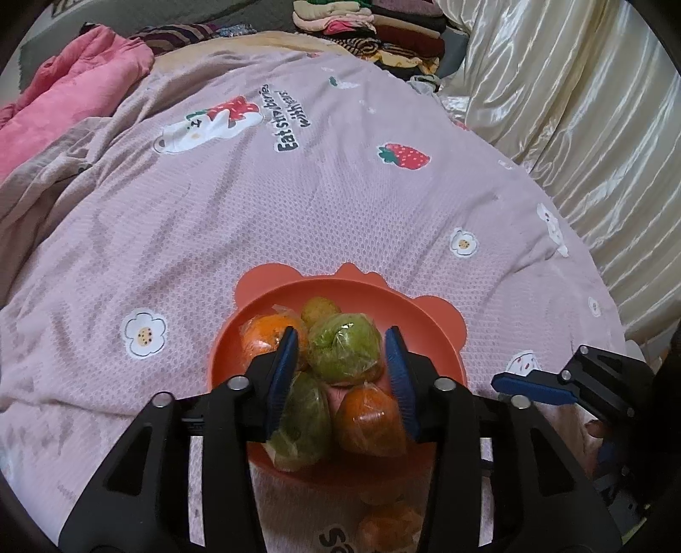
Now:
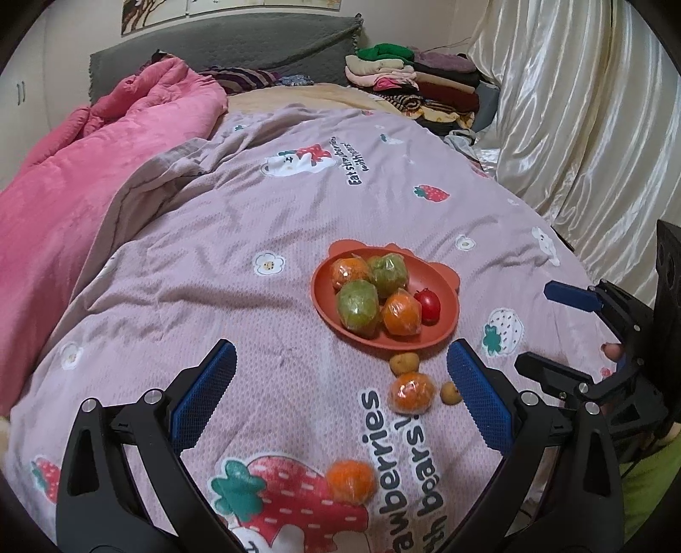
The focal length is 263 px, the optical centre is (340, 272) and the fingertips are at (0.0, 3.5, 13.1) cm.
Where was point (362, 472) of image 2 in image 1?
out of view
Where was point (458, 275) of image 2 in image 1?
[459, 312]
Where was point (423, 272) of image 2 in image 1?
[405, 315]
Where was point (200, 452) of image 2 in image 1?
out of view
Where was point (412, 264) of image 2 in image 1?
[385, 302]
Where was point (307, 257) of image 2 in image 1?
[201, 309]
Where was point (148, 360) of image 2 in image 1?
out of view
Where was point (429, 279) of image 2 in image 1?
[415, 328]
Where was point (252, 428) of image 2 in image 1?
out of view
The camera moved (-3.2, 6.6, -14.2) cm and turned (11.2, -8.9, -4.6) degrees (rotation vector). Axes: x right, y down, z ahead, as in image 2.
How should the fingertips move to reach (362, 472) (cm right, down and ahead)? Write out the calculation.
In image 1: out of view, so can't triangulate
Estimated depth ≈ 14.4 cm
Right of the camera ≈ 1.5 cm
Down from the camera ≈ 14.0 cm
Offset = (right, down, depth) - fingertips = (1.5, 14.0, 14.4) - (0.0, 3.5, 13.1) = (1.5, 10.5, 1.3) cm
If I closed now, would that point be between the fingertips? no
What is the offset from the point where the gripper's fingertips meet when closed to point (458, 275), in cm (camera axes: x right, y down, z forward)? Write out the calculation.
In image 1: (459, 312)
Lens distortion: small
Corrected for the turn = (459, 312) rotated by (-11.2, 8.9, 4.6) degrees = (515, 386)
Shift in y = 386 - 275 = 111 px
Pixels from centre = 386 - 272 = 114 px
Depth = (focal length · move down - pixels from centre · move ahead) / shift = (263 · 6.6 - 114 · (-14.2)) / 111 = (1735.8 - (-1618.8)) / 111 = 3354.6 / 111 = 30.2 cm
Right of the camera ≈ 14.6 cm
Down from the camera ≈ 0.4 cm
Offset = (right, down, depth) - fingertips = (14.6, 0.4, 30.2) - (0.0, 3.5, 13.1) = (14.6, -3.1, 17.1) cm
If I closed now, would that point be between the fingertips? no
